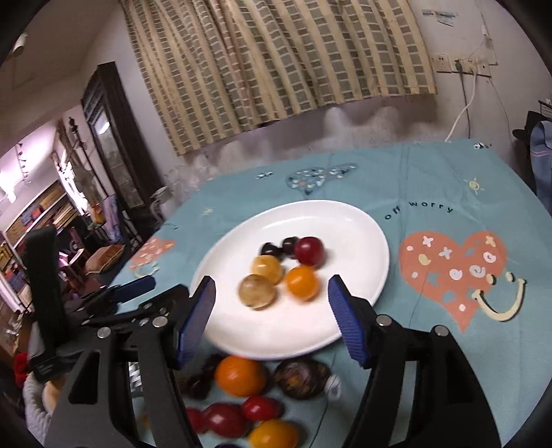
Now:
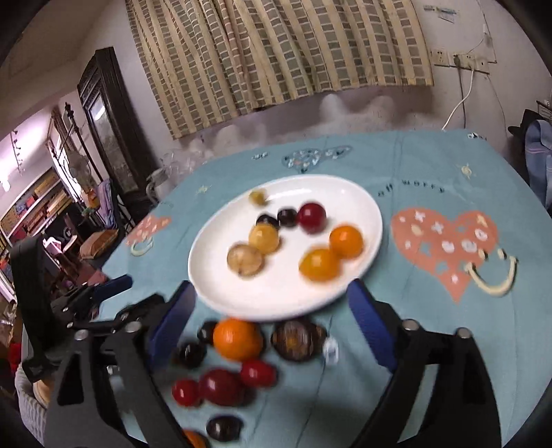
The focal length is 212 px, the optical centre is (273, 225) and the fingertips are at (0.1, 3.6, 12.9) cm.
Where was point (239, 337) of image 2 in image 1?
[243, 376]
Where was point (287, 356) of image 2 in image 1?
[291, 393]
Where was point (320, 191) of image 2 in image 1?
[325, 217]
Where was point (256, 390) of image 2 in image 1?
[259, 424]
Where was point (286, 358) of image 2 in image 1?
[290, 395]
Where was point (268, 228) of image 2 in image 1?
[271, 258]
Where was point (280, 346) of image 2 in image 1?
[283, 383]
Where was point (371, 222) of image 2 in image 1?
[378, 252]
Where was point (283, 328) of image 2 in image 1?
[286, 365]
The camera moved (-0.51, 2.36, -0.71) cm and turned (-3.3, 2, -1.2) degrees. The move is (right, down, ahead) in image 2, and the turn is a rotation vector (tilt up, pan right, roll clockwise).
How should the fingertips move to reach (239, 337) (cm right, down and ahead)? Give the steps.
In image 1: (243, 376)
Lens distortion: too large to triangulate
Depth ~ 15.7 cm
Right of the camera ~ -2.8 cm
Down from the camera ~ 9.4 cm
Offset = (right, down, depth) - fingertips = (-2.8, 9.4, 15.7) - (0.1, 3.6, 12.9) = (-2.9, 5.8, 2.8) cm
If I closed now, would that point be between the fingertips? no
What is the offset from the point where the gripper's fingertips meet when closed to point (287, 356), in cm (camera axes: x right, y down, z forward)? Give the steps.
In image 1: (291, 393)
Lens distortion: too large to triangulate
Depth ~ 15.1 cm
Right of the camera ~ 1.2 cm
Down from the camera ~ 10.9 cm
Offset = (right, down, depth) - fingertips = (1.2, 10.9, 15.1) - (0.1, 3.6, 12.9) = (1.1, 7.3, 2.2) cm
If I closed now, would that point be between the fingertips? no
